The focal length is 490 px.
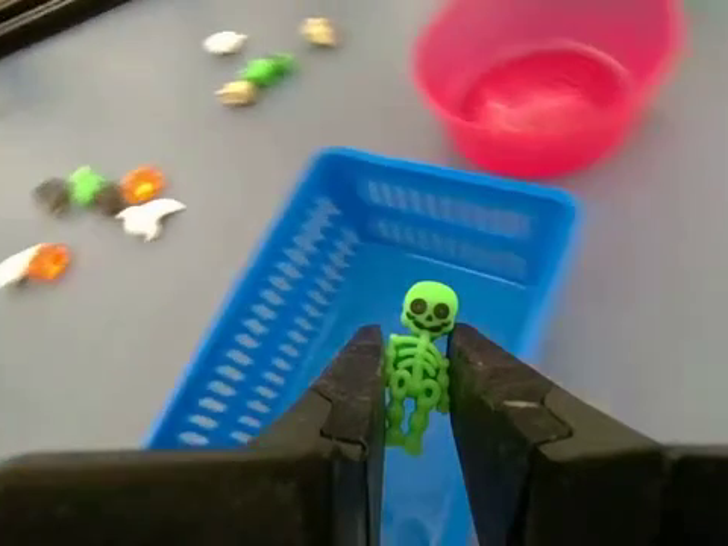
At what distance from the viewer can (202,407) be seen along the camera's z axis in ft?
0.616

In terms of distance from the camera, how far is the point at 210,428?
192mm

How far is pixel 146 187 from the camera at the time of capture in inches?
12.75

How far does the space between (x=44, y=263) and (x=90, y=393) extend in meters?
0.103

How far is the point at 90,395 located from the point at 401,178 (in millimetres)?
204

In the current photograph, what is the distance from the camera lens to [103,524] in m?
0.036

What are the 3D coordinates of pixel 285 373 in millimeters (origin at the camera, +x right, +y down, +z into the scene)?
(-35, 46, 223)

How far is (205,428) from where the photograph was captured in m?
0.191

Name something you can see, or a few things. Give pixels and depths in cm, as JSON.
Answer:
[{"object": "green skeleton", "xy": [419, 360], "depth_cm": 9.6}, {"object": "blue tray", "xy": [338, 304], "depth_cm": 24.2}]

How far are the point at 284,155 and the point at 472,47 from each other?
127 mm

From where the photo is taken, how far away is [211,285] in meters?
0.275

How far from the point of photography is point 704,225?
8.27 inches

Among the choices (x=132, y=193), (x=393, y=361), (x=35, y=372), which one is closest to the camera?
(x=393, y=361)

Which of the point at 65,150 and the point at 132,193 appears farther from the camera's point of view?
the point at 65,150

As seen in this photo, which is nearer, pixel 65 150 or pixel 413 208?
pixel 413 208

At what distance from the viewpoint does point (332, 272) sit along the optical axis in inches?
9.37

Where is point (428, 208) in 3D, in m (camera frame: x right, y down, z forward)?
(0.028, -0.028, 0.211)

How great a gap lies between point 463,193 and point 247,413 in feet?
0.417
